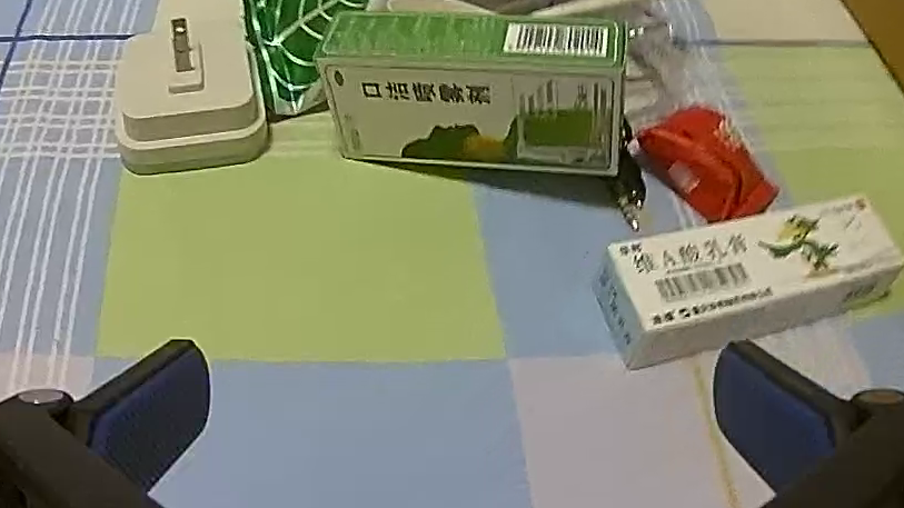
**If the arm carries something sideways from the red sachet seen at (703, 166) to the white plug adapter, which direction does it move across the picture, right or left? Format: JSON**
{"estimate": "left"}

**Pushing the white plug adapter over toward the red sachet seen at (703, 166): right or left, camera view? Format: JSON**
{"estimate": "right"}

